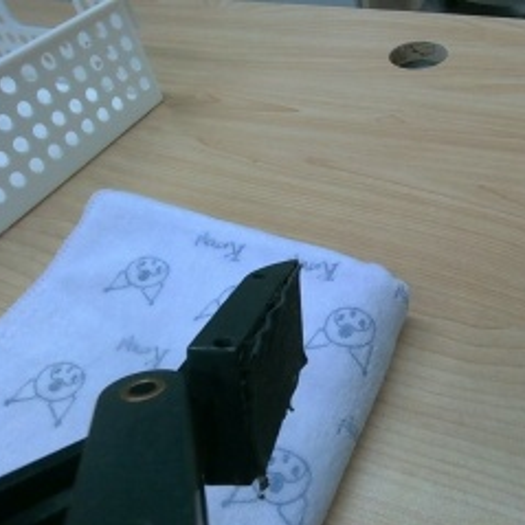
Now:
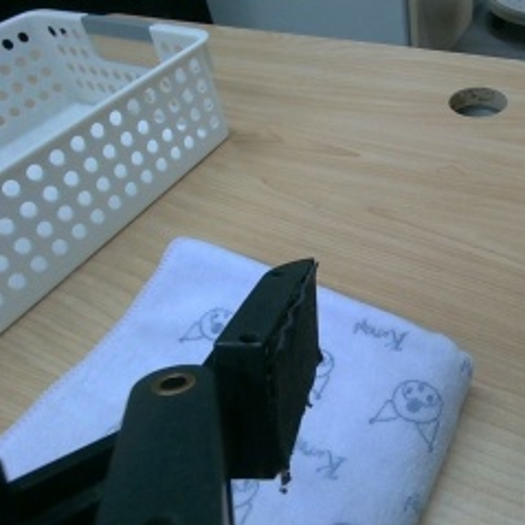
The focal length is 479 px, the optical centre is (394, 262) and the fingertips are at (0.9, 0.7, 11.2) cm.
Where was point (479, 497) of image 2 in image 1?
[420, 421]
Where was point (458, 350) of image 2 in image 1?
[391, 277]
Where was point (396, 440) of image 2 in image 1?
[328, 365]
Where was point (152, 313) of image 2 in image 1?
[75, 266]
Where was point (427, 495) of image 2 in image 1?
[363, 419]
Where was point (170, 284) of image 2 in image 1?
[94, 236]
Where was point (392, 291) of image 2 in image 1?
[329, 234]
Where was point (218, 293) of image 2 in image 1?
[147, 241]
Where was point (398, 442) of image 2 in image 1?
[330, 367]
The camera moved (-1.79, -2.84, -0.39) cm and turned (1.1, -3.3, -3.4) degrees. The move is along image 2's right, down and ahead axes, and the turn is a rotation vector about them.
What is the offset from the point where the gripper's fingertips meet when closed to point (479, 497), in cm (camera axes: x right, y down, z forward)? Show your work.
Same point in image 1: (420, 421)
Lens distortion: small
With the camera's turn undone = (420, 421) rotated by (-1.1, 3.3, 3.4) degrees = (438, 434)
Disparity in y = 434 - 497 = -63 px
Pixels from centre = 434 - 262 = 172 px
Depth = (focal length * move down - pixels from centre * move ahead) / disparity = (479 * (-2.84) - 172 * (-0.39)) / (-63) = (-1360.36 - (-67.08)) / (-63) = -1293.28 / (-63) = 20.5 cm
Right of the camera = (x - centre x) * depth / focal length = (479 - 394) * 20.5 / 479 = 3.6 cm
Down from the camera = (y - centre y) * depth / focal length = (497 - 262) * 20.5 / 479 = 10.1 cm
Offset = (right, down, depth) - fingertips = (3.6, 10.1, 20.5) - (0.9, 0.7, 11.2) = (2.7, 9.4, 9.3) cm
Between the fingers? no
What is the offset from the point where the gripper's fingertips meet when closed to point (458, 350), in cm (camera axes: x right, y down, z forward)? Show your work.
Same point in image 1: (391, 277)
Lens distortion: small
With the camera's turn undone = (391, 277) rotated by (-1.1, 3.3, 3.4) degrees = (417, 287)
Disparity in y = 287 - 350 = -63 px
Pixels from centre = 287 - 262 = 25 px
Depth = (focal length * move down - pixels from centre * move ahead) / disparity = (479 * (-2.84) - 25 * (-0.39)) / (-63) = (-1360.36 - (-9.75)) / (-63) = -1350.61 / (-63) = 21.4 cm
Right of the camera = (x - centre x) * depth / focal length = (458 - 394) * 21.4 / 479 = 2.9 cm
Down from the camera = (y - centre y) * depth / focal length = (350 - 262) * 21.4 / 479 = 3.9 cm
Offset = (right, down, depth) - fingertips = (2.9, 3.9, 21.4) - (0.9, 0.7, 11.2) = (2.0, 3.2, 10.2) cm
Between the fingers? no
